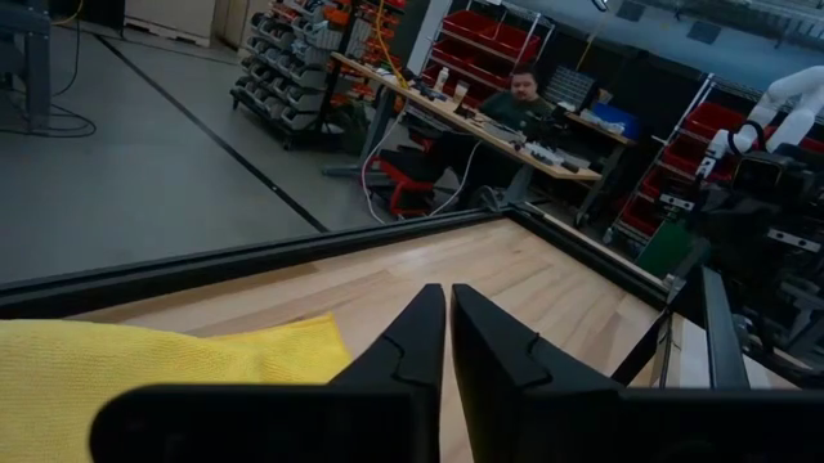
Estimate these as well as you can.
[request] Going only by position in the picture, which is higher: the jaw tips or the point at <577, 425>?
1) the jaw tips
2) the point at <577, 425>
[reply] 1
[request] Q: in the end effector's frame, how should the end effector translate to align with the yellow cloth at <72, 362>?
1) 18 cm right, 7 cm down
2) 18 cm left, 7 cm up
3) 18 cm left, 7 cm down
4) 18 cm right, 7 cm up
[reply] 3
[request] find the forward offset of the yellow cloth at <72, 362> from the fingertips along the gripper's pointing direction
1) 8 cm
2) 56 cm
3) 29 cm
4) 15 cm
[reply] 1
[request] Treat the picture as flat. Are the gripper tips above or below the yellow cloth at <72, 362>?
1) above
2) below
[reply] 1
